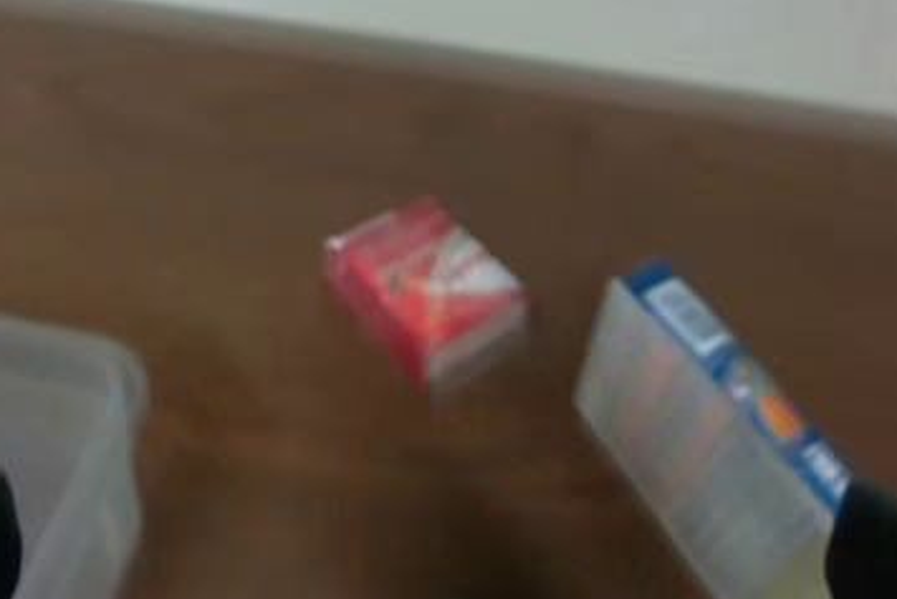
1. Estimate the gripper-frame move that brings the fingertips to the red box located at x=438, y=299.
right 0.6 centimetres, down 11.7 centimetres, forward 27.5 centimetres
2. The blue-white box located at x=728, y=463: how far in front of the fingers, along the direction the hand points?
roughly 17.1 centimetres
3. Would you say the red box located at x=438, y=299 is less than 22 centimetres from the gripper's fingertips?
no
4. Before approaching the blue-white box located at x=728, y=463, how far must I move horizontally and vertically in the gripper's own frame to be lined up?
right 11.3 centimetres, down 13.0 centimetres
